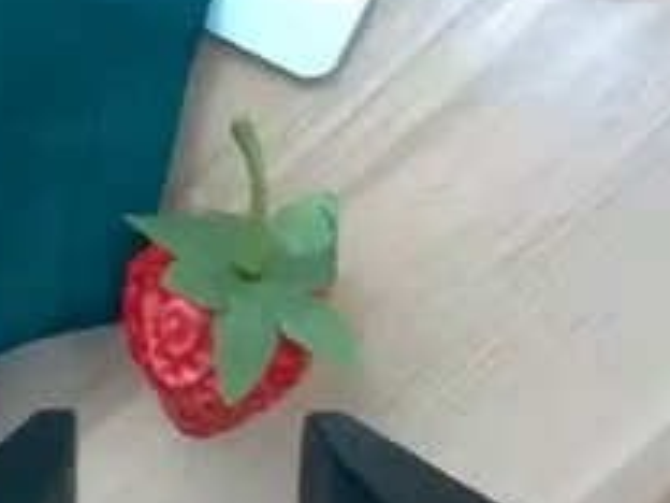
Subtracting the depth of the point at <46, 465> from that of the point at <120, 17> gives eight centimetres.
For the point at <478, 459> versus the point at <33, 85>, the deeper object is the point at <478, 459>.
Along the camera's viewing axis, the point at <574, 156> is nineteen centimetres out.
